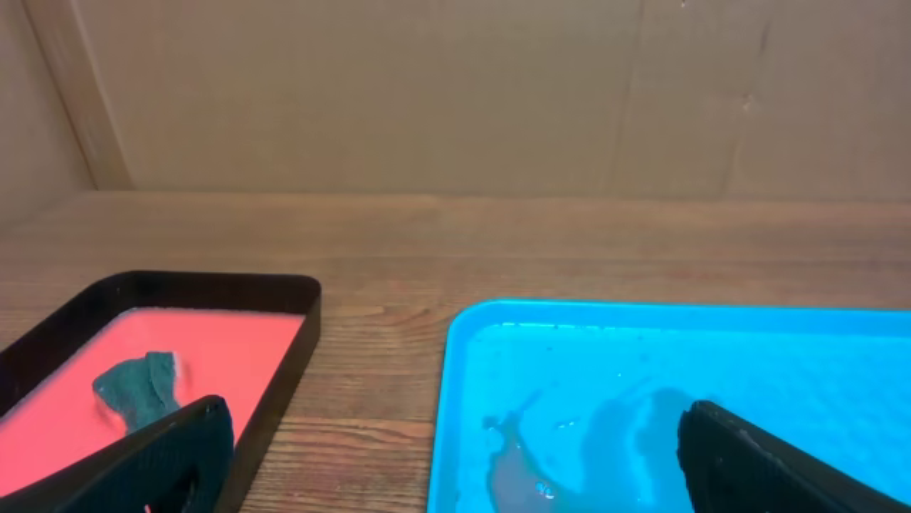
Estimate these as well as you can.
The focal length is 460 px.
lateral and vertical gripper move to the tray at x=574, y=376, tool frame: 0.083 m to the right; 0.146 m down
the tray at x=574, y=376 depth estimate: 0.326 m
